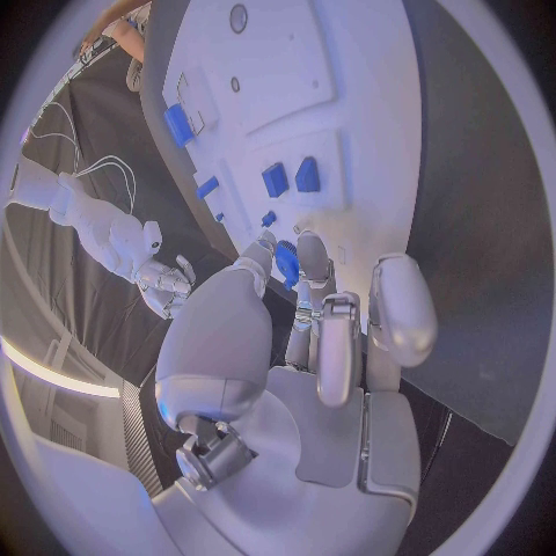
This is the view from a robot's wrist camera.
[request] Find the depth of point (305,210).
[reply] ~15.4cm.
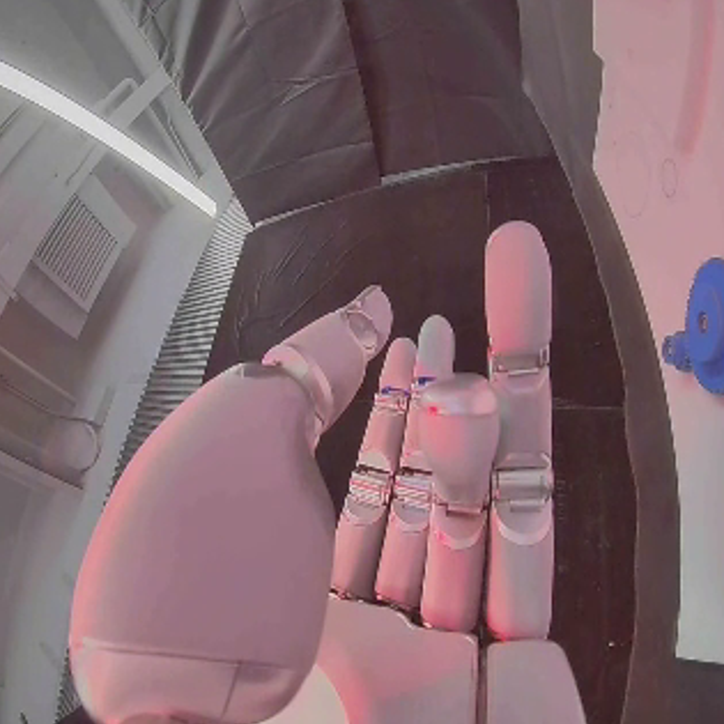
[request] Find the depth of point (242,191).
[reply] ~126.0cm.
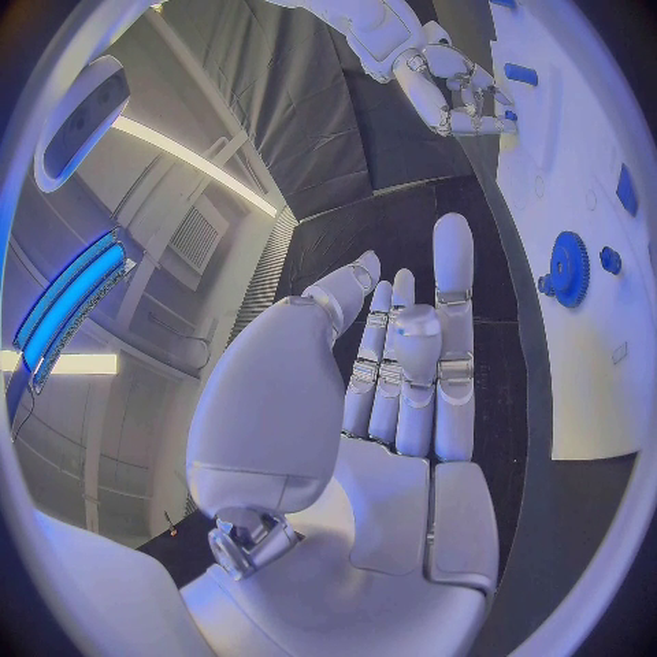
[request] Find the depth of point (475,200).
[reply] ~75.0cm.
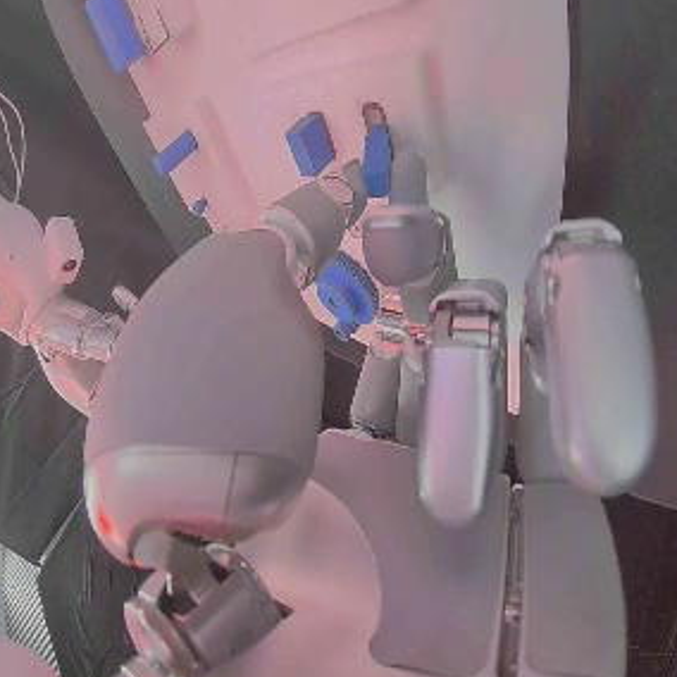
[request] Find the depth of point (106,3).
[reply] ~17.1cm.
